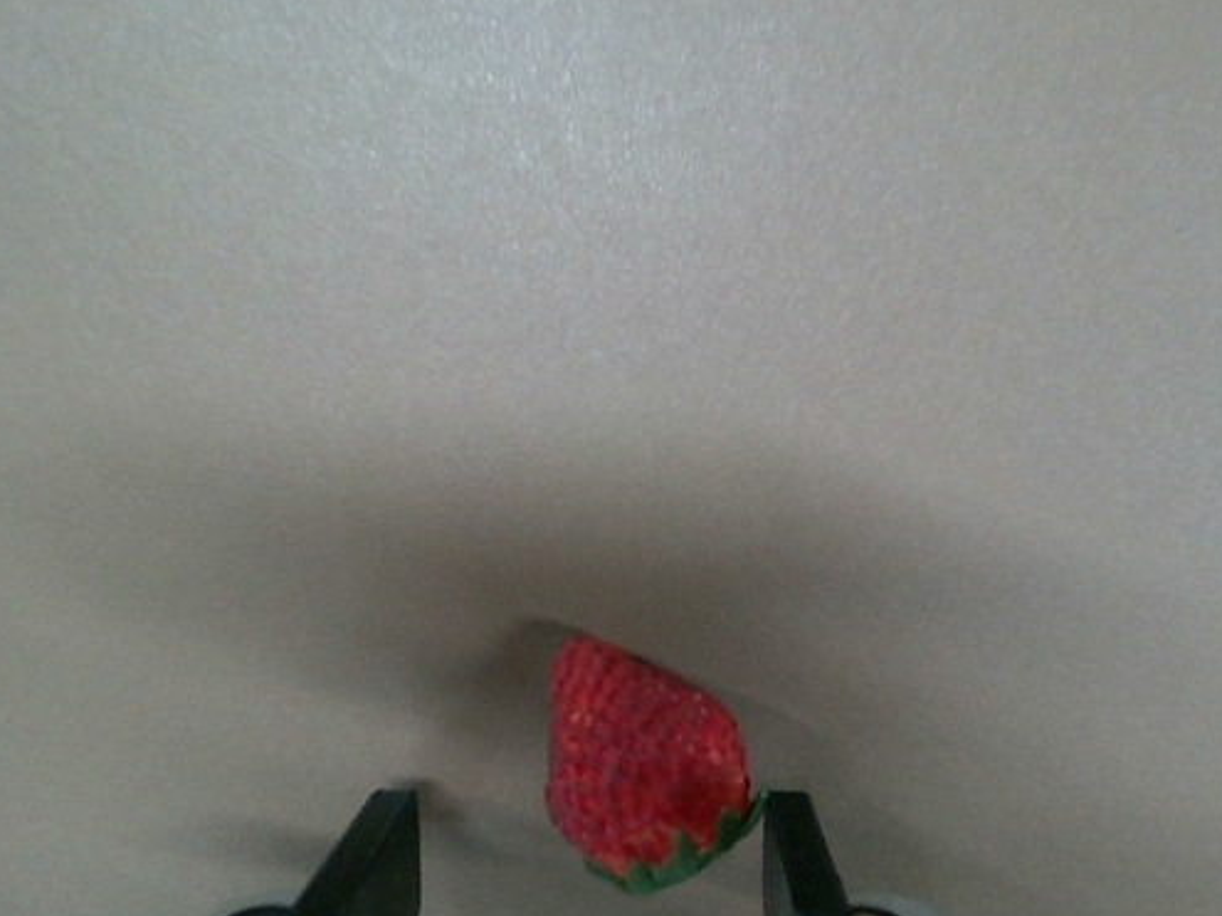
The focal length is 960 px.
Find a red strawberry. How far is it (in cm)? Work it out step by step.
Location: (650, 788)
Opposite edges: (552, 732), (746, 829)
Span in pixels = sqrt((746 - 552)^2 + (829 - 732)^2) = 217 px
Actual span ≈ 3.3 cm
Distance = focal length * actual span / span in pixels = 960 * 3.3 / 217 = 14.6 cm
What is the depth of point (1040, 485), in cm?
15.5
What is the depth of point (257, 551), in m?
0.150
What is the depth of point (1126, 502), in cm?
15.6
